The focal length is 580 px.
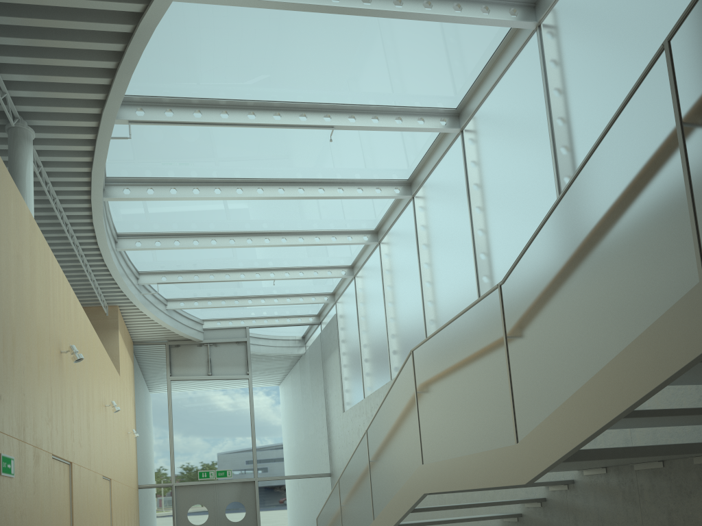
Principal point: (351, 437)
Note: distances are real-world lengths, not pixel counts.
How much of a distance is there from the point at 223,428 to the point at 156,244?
18.1ft

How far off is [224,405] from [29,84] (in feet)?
31.7

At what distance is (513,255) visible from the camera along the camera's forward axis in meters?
6.33

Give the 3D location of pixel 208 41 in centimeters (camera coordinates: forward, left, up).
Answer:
(561, 138, 382)

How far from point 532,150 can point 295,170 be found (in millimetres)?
3566

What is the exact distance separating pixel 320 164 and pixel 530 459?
634cm

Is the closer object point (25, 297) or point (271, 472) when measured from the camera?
point (25, 297)

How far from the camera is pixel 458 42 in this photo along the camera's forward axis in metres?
6.10

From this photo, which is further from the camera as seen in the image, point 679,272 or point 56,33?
point 56,33

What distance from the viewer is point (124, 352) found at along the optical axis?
39.8ft

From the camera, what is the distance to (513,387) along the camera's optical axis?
3.52 metres

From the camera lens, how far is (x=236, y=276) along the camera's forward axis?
11.6 m

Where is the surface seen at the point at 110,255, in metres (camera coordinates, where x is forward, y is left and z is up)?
(8.87, 3.66, 2.78)

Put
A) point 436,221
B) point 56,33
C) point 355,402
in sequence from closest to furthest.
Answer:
1. point 56,33
2. point 436,221
3. point 355,402

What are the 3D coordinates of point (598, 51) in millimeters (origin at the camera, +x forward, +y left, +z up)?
(4934, -2094, 3274)

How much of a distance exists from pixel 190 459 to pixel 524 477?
1191 cm

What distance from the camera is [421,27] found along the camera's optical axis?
5.82 metres

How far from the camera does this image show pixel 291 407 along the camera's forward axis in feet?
49.4

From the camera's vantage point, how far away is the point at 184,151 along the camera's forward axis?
735 cm

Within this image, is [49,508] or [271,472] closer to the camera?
[49,508]

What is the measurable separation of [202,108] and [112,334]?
5.87m

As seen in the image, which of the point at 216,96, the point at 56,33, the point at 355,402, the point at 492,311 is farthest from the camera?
the point at 355,402

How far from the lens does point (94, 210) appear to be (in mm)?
7454
